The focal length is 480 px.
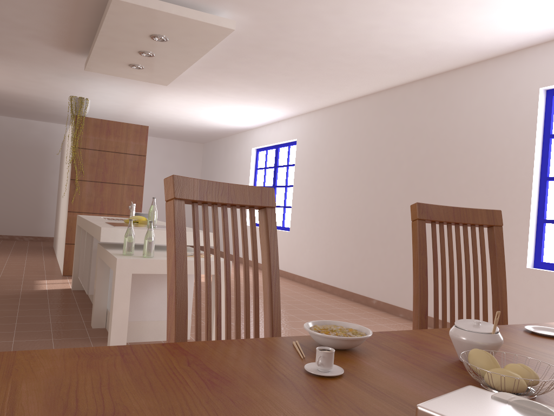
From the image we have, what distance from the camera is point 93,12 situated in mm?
3911

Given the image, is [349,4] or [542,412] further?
[349,4]

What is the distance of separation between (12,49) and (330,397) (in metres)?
5.63

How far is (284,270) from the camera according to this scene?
7414 millimetres

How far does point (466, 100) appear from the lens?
4.48m

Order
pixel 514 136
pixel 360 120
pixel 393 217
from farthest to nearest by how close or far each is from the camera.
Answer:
pixel 360 120, pixel 393 217, pixel 514 136

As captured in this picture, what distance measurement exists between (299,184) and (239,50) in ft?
9.68

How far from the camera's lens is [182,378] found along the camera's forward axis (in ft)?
2.33

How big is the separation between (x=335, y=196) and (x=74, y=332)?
374 cm

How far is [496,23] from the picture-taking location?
3511 millimetres

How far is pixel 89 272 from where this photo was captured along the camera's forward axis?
419 centimetres

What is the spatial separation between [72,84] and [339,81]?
12.0ft

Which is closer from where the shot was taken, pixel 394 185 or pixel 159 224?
pixel 159 224

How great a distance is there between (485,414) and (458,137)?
435 centimetres

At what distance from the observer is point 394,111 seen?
5383mm

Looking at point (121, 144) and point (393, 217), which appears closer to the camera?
point (393, 217)

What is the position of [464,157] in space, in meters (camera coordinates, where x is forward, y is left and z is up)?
(4.44, -1.74, 0.47)

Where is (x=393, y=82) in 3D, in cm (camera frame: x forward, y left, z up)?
(520, -126, 136)

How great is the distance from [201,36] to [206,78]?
179 centimetres

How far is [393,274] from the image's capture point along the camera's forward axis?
17.1 ft

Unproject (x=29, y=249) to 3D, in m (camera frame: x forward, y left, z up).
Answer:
(8.40, 4.33, -0.73)

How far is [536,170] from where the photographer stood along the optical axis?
383 cm

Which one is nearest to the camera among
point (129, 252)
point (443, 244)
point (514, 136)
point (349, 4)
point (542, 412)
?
point (542, 412)
